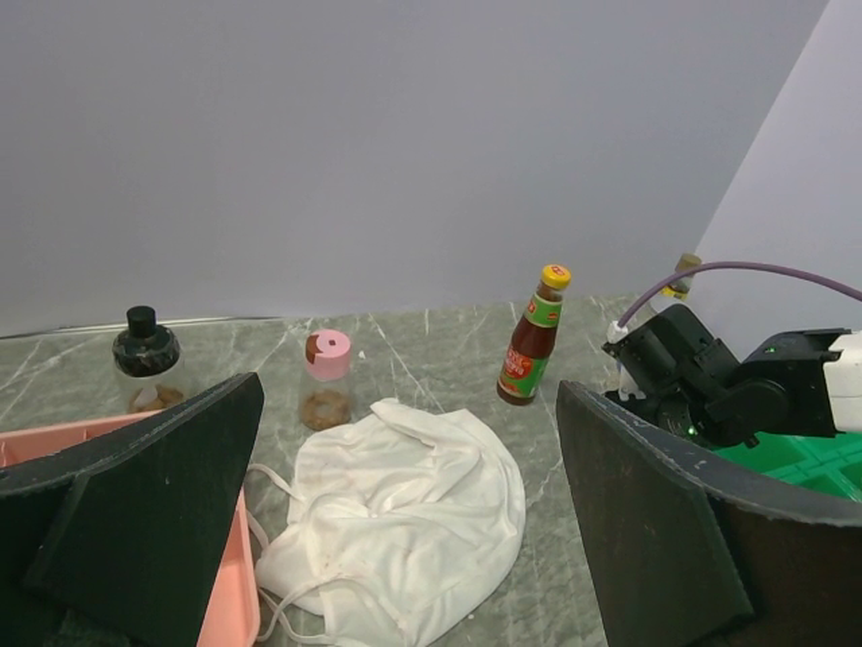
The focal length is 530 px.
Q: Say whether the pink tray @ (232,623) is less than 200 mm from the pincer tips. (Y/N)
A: N.
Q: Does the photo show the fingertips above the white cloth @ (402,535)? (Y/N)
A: Y.
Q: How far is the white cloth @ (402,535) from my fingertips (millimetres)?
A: Something like 378 mm.
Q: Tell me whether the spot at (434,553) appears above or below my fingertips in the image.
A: In the image, the spot at (434,553) is below the fingertips.
